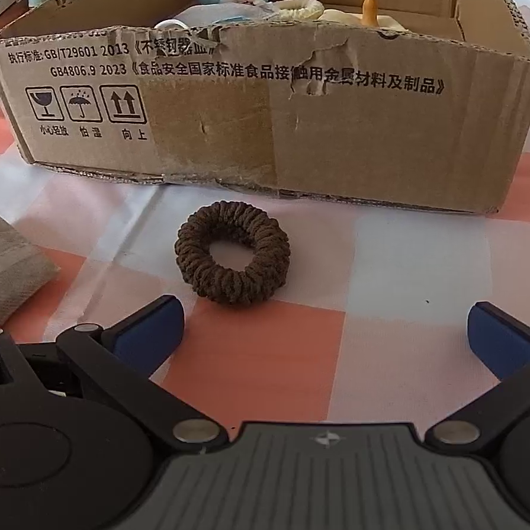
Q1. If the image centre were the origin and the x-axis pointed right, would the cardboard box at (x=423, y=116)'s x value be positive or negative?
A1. Positive.

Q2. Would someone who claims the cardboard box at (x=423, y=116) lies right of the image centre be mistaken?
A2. No.

